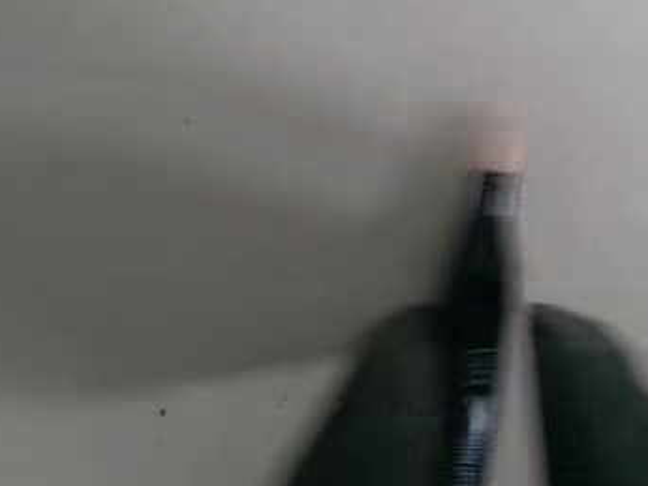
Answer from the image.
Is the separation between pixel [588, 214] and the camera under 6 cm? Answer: no
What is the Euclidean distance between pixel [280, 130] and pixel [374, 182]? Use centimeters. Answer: 1.4 cm
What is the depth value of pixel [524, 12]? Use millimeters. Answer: 94 mm
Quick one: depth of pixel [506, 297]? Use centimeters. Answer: 10.0 cm
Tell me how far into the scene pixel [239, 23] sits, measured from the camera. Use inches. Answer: 3.6 in
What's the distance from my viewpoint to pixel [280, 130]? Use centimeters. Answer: 9.6 cm
